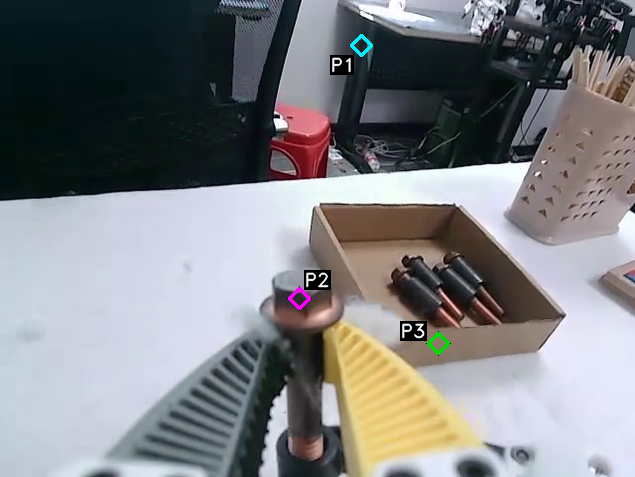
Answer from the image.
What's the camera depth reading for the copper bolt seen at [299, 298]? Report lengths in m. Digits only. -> 0.112
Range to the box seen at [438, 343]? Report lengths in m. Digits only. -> 0.307
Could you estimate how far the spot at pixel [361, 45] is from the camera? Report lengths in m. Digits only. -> 2.024
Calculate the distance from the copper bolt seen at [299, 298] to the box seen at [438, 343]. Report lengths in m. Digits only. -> 0.220
